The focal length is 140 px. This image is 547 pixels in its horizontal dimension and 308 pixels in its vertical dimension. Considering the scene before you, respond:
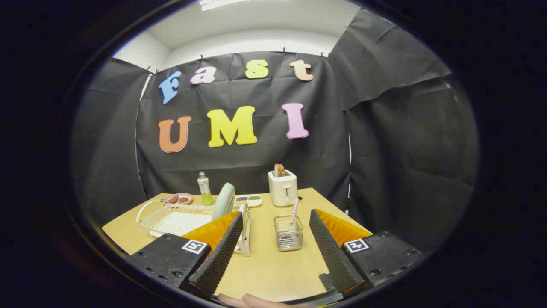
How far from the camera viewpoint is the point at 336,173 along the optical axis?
97.6 cm

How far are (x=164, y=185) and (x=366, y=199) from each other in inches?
59.73

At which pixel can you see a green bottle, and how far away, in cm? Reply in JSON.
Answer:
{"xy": [204, 188], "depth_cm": 63.4}

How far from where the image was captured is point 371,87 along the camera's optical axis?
0.596 m

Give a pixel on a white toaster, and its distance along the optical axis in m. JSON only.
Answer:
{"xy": [283, 187], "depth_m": 0.604}

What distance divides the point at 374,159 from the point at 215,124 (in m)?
1.097

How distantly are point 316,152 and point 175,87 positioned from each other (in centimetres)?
134.6

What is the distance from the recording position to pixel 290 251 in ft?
0.968

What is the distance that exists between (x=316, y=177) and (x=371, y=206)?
0.488 meters

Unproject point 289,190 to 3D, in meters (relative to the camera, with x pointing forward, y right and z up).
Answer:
(0.602, 0.053, -0.170)

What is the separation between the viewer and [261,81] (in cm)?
92.9

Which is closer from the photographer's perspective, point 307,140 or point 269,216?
point 269,216

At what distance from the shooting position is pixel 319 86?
0.958 metres

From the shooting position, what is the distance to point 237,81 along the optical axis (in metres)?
0.894

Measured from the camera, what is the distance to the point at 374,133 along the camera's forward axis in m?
0.684

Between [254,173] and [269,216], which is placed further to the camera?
[254,173]

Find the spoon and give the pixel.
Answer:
(293,215)

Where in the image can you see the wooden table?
(265,269)

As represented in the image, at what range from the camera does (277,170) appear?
0.721 meters

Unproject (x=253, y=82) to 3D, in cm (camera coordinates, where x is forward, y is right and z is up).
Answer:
(91.8, -18.6, 67.2)

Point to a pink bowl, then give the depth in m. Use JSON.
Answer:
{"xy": [178, 199], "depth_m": 0.647}

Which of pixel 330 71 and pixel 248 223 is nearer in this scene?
pixel 248 223

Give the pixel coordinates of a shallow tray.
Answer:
[248, 199]
